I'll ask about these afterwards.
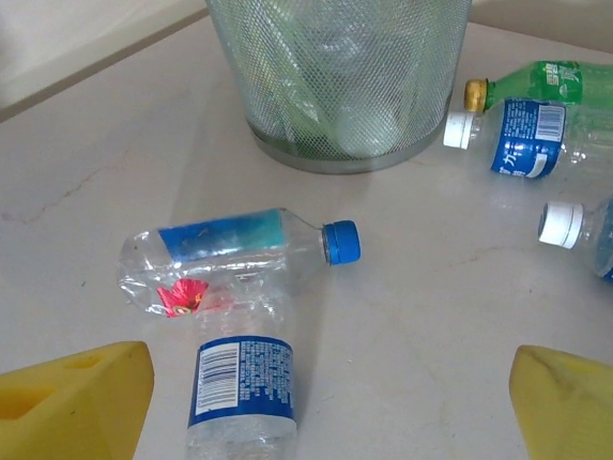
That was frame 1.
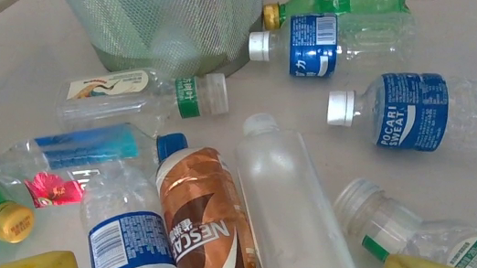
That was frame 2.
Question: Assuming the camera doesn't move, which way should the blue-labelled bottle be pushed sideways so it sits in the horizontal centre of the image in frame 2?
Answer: left

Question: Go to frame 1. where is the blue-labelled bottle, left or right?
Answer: left

